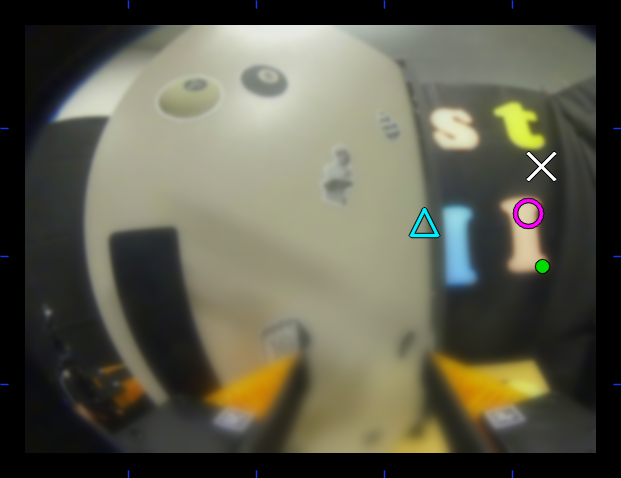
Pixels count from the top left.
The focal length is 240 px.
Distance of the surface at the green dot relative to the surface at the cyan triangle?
Roughly 71.3 centimetres in a straight line.

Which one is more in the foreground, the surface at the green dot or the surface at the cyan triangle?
I'd say the surface at the cyan triangle.

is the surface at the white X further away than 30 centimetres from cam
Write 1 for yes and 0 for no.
1

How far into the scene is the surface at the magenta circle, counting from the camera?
The camera is 59.3 centimetres from the surface at the magenta circle.

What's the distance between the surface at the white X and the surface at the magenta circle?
Estimated: 26.3 centimetres.

